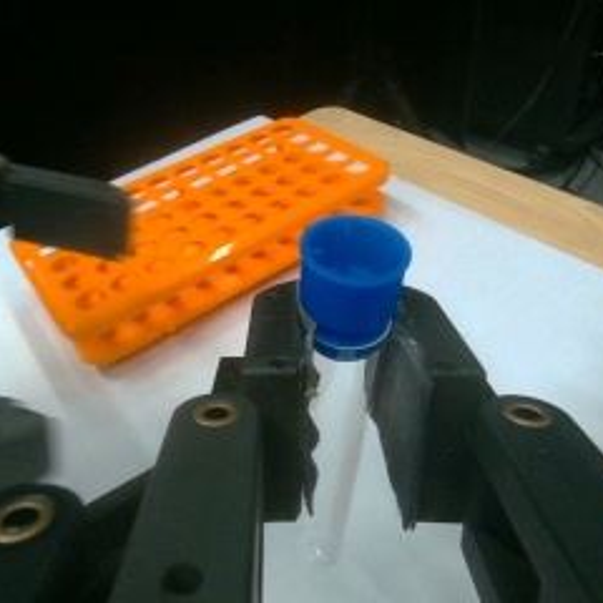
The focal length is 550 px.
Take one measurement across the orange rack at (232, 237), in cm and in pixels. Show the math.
Physical span: about 23.7 cm
Edge pixels: (47, 310), (358, 151)
Span in the image = sqrt((358 - 47)^2 + (310 - 151)^2) = 349 px
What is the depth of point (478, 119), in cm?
146.5
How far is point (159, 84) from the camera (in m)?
1.09
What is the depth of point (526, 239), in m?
0.38
